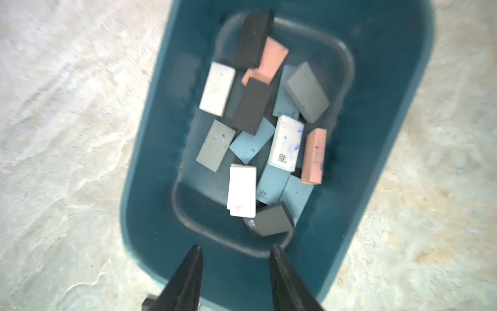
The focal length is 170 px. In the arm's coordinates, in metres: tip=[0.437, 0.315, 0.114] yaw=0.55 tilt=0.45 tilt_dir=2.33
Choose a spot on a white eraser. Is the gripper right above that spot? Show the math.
White eraser: pixel (241, 191)
Spot straight below the gripper: (245, 210)
Gap right in the image: about -0.005 m
Gap up in the image: about 0.017 m
Image right, in the arm's axes = (cos(yaw), sin(yaw)) = (cos(0.55), sin(0.55)) = (0.853, 0.523)
Image up, in the arm's axes = (-sin(yaw), cos(yaw)) = (-0.523, 0.853)
Move = gap right * image right + gap up * image up = -0.005 * (0.853, 0.523) + 0.017 * (-0.523, 0.853) = (-0.013, 0.012) m
Target = tip + move = (0.437, 0.315) + (-0.013, 0.012) = (0.424, 0.327) m
Length of the move = sqrt((-0.013)^2 + 0.012^2) = 0.018 m
Lined up (within 0.02 m)? 0.018 < 0.02, so yes
